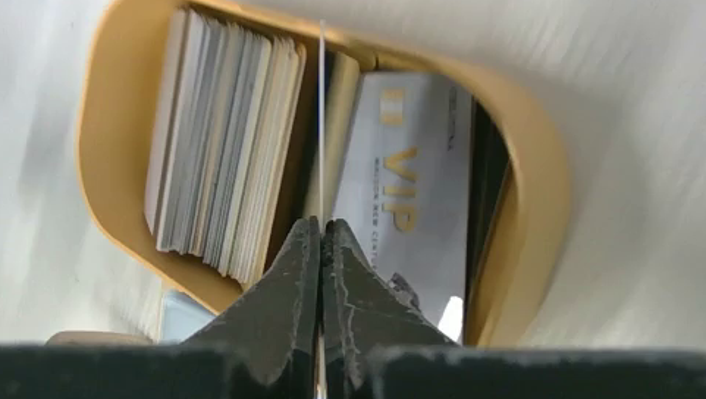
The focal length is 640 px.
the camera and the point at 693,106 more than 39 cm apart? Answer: no
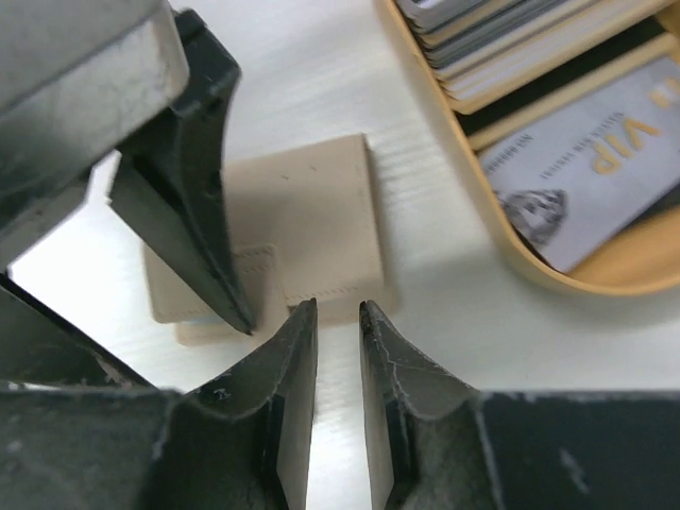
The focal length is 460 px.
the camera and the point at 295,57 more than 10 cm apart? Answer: yes
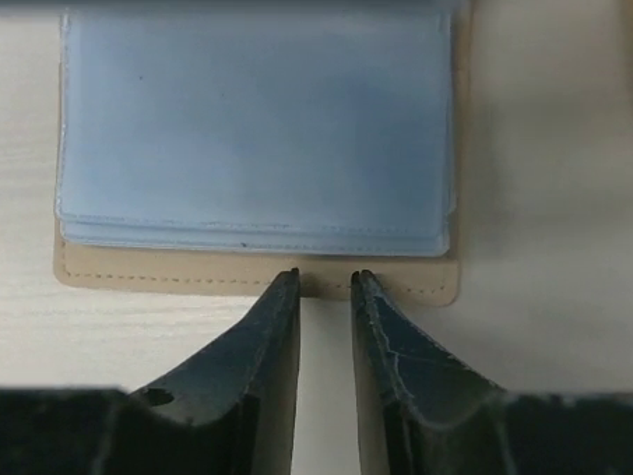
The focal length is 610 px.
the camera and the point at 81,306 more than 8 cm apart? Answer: yes
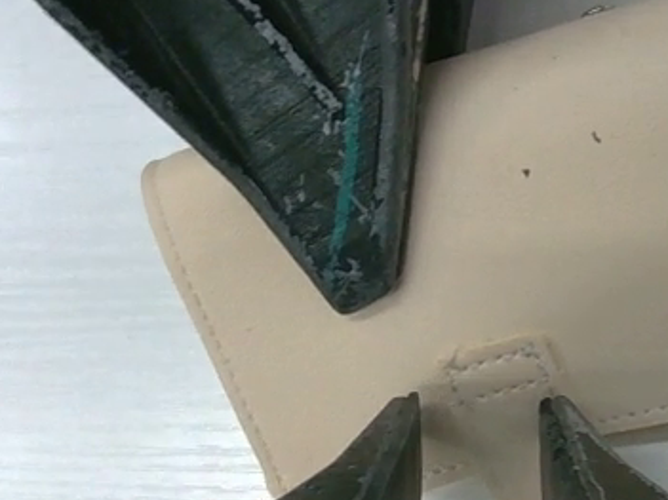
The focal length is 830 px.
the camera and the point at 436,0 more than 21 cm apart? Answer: no
